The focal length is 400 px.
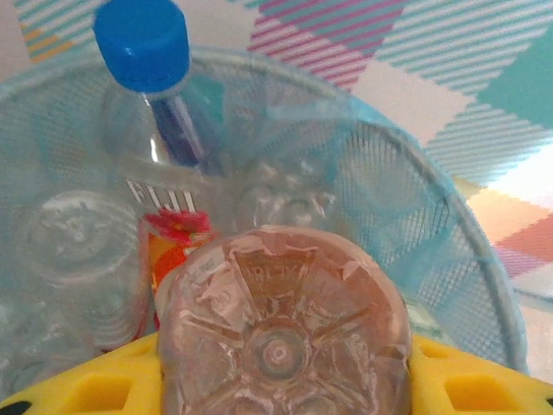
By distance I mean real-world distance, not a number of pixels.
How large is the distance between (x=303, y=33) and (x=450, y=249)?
0.589 ft

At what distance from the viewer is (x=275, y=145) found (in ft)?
0.737

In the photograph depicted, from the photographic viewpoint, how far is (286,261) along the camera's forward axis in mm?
82

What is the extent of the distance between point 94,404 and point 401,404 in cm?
5.5

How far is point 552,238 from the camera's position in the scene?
1.476 ft

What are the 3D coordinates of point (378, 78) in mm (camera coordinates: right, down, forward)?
(78, -98, 303)

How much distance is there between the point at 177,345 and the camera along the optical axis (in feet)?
0.243

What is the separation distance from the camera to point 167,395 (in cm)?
7.0

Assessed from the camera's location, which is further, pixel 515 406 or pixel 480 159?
pixel 480 159

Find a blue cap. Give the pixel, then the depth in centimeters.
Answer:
[143,39], 11.7 centimeters

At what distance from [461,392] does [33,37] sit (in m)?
0.385

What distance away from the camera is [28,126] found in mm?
171

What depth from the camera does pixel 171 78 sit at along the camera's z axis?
0.430ft

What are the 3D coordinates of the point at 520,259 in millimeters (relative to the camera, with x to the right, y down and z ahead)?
(314, 67, 503)

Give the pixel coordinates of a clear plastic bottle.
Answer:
(281, 344)

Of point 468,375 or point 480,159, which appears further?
point 480,159

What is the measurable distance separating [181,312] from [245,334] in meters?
0.013

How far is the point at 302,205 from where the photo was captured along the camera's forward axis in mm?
227

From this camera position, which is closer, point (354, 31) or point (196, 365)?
point (196, 365)
